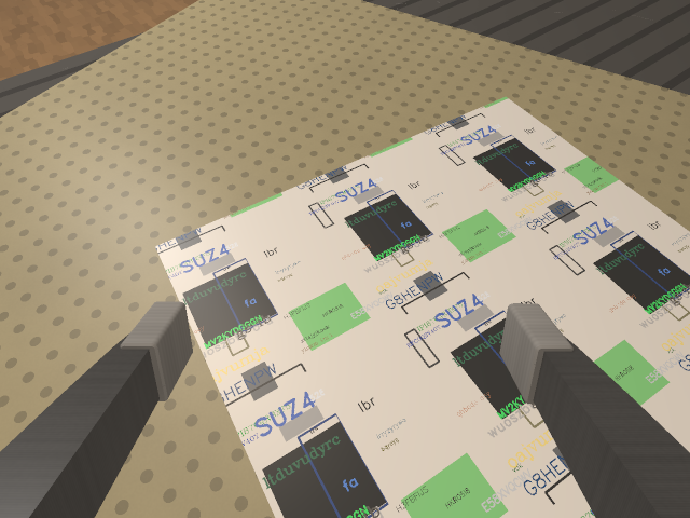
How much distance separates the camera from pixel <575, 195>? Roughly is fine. Approx. 21cm
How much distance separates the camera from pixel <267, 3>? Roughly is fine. Approx. 33cm
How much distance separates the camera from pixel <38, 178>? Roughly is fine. Approx. 22cm
